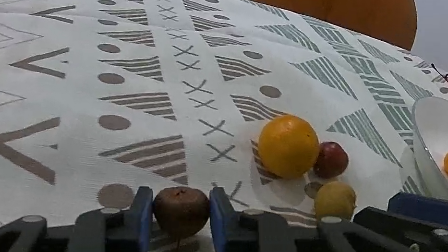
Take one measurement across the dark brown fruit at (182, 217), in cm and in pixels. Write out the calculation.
Real span ≈ 2.2 cm
Edge pixels: (179, 186), (184, 238)
Span in the image = √((184 − 179)² + (238 − 186)²) = 52 px
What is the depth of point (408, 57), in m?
0.499
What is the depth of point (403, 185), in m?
0.237
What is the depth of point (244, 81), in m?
0.284
